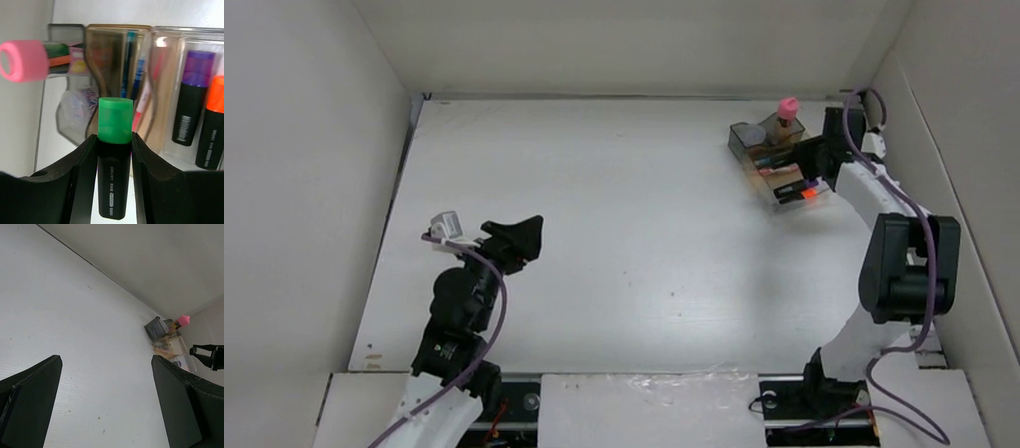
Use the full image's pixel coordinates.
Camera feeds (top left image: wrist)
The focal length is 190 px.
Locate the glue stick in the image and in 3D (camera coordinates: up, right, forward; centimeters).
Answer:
(22, 60), at (4.9, -8.6, 18.0)

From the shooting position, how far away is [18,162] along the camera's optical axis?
556 mm

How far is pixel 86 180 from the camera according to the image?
87 mm

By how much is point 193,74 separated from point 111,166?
11.9cm

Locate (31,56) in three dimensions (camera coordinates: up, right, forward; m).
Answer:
(0.055, -0.080, 0.185)

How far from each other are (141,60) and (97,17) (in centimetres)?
9.7

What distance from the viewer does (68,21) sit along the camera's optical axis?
0.312 metres

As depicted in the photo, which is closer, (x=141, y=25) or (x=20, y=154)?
(x=141, y=25)

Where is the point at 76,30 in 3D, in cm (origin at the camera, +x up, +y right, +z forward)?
(9.1, -3.9, 20.9)

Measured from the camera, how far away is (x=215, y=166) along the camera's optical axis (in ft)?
0.631

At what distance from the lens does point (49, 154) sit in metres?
0.510

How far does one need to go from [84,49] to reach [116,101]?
0.106 meters

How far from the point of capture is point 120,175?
13.4 cm

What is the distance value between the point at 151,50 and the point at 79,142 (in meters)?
0.155

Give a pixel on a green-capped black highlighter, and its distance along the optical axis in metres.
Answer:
(114, 163), 0.130 metres

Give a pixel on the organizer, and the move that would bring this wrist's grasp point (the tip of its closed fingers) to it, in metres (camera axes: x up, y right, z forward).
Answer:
(214, 32), offset (0.097, 0.096, 0.023)

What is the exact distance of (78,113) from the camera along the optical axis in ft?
0.845

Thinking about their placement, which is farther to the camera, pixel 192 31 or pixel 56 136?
pixel 56 136

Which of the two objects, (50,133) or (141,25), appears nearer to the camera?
(141,25)

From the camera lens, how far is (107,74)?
245 millimetres
